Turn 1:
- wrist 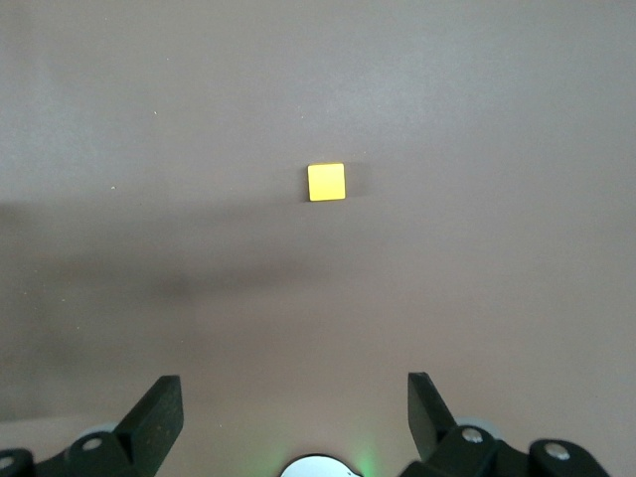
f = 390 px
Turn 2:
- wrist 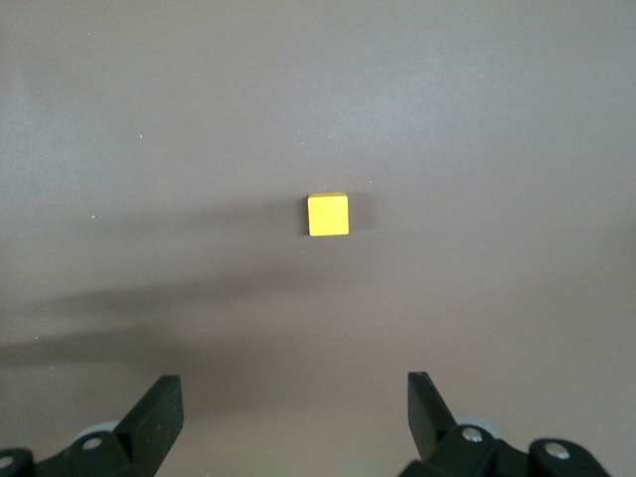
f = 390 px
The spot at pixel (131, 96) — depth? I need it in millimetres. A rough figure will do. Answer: That's 502 millimeters.
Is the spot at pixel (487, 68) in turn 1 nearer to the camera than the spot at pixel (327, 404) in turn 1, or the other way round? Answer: The spot at pixel (487, 68) in turn 1 is the nearer one.
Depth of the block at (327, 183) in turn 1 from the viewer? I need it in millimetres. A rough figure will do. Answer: I'd say 561 millimeters.
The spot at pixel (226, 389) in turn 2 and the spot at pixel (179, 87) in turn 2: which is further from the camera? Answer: The spot at pixel (226, 389) in turn 2 is the more distant one.
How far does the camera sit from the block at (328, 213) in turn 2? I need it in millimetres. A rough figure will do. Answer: 507 millimeters.
